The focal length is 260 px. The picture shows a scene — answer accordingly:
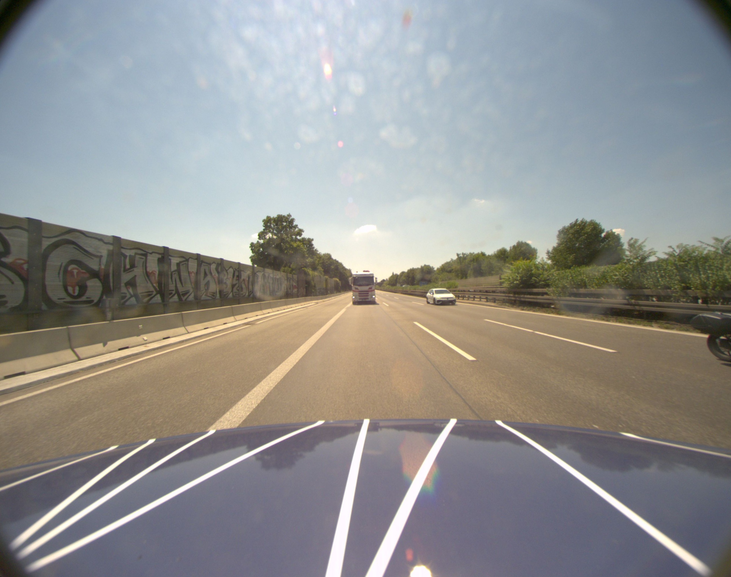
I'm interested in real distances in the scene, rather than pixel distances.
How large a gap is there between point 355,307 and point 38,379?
18.6m

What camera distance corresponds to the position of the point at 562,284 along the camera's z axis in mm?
12784

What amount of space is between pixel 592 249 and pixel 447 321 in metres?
48.6

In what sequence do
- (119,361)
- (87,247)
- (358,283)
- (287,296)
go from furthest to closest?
(358,283) > (287,296) > (87,247) > (119,361)

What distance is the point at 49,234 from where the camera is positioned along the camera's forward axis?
6456mm

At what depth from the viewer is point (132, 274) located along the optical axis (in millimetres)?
8672

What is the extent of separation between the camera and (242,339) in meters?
9.25

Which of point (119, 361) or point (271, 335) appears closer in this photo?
point (119, 361)

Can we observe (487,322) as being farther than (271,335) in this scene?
Yes

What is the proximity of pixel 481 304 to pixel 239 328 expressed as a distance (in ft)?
59.4

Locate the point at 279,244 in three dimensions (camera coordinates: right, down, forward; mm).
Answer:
(-12451, -6613, 36337)

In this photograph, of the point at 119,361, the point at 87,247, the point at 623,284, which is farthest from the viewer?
the point at 623,284

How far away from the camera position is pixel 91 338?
6221mm

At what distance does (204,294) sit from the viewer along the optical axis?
41.5 ft

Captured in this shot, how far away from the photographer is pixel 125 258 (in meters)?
8.47

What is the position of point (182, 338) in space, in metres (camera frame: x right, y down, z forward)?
(-6.45, 1.66, 9.00)

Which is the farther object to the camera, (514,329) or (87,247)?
(514,329)

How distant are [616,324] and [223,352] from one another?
10560mm

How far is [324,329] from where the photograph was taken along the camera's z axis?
10849 mm

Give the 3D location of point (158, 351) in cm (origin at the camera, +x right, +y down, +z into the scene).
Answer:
(-596, 173, 734)

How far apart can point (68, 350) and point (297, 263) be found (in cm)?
3843

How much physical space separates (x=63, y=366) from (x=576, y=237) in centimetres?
6163

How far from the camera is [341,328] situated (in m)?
11.1
